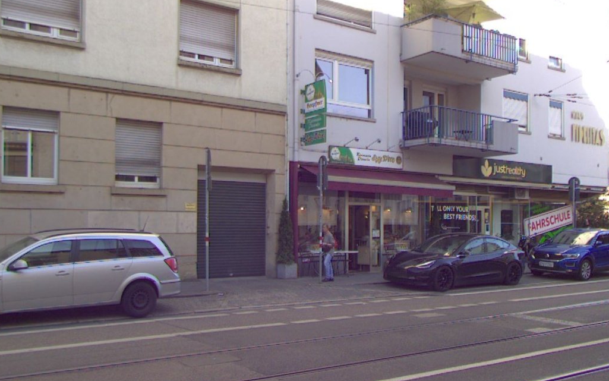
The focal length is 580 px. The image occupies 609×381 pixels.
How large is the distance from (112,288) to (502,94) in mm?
17734

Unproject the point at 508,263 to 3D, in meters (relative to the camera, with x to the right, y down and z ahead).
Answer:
(5.84, 2.01, 16.69)

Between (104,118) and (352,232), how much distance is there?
12054mm

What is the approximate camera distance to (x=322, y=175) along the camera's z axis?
15.4m

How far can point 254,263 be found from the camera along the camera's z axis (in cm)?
1667

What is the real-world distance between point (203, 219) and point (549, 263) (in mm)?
11285

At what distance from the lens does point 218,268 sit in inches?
630

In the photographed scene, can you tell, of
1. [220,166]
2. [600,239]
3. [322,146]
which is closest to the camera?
[220,166]

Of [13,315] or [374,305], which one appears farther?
[374,305]

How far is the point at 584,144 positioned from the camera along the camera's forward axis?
1025 inches

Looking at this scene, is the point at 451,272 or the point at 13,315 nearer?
the point at 13,315

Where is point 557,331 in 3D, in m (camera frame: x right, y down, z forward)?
(3.48, 1.87, 8.01)

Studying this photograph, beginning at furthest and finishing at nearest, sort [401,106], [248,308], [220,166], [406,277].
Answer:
1. [401,106]
2. [220,166]
3. [406,277]
4. [248,308]

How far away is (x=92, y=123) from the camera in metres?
13.9

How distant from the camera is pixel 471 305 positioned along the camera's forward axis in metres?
10.8

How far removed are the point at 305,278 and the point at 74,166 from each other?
20.6 feet

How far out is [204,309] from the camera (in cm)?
1078

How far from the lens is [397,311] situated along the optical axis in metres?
10.1

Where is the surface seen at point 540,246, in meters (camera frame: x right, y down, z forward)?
(7.55, 1.74, 18.68)

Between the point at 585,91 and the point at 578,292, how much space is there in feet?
52.3

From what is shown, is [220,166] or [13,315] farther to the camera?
[220,166]

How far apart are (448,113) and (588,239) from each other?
6.85m

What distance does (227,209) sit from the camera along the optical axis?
53.5 ft
